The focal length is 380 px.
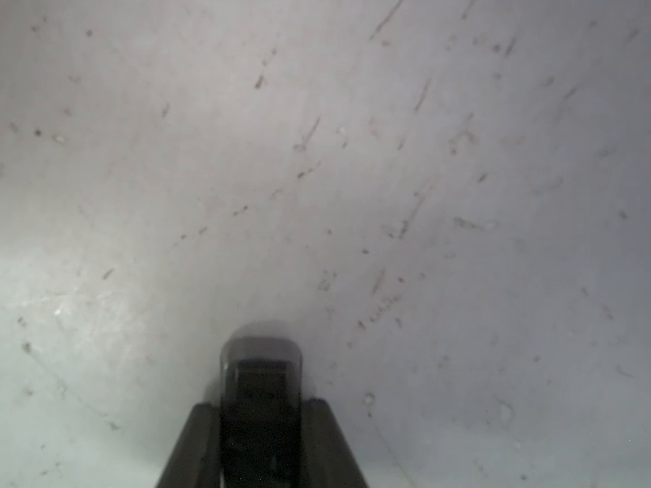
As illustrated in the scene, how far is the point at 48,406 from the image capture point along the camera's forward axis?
0.290 feet

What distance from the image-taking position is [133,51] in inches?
2.81

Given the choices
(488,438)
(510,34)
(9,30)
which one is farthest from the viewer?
(488,438)

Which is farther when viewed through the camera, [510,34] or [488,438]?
[488,438]

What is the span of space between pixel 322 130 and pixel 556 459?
0.342ft

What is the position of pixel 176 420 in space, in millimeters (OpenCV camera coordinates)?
(-39, 42, 97)

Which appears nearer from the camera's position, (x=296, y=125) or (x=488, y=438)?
(x=296, y=125)

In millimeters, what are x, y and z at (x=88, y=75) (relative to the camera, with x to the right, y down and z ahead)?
(-50, -33, 71)

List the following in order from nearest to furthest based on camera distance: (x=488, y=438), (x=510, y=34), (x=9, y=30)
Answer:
(x=9, y=30), (x=510, y=34), (x=488, y=438)

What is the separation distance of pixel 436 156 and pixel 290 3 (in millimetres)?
45

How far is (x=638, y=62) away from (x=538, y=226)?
3.9 cm

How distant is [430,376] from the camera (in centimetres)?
10.7

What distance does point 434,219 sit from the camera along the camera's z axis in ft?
0.313

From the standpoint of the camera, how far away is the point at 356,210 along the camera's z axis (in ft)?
0.299

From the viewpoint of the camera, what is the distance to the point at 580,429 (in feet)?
0.390

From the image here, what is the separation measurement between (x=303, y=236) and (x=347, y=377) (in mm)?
37

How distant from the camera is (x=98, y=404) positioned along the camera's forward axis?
9.2cm

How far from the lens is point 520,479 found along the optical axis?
12.0cm

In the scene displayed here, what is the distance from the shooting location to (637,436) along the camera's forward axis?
123mm

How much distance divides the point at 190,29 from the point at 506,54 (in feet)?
0.225

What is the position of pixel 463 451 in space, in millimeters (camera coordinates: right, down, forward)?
(35, 51, 115)

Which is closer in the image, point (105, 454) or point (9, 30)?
point (9, 30)
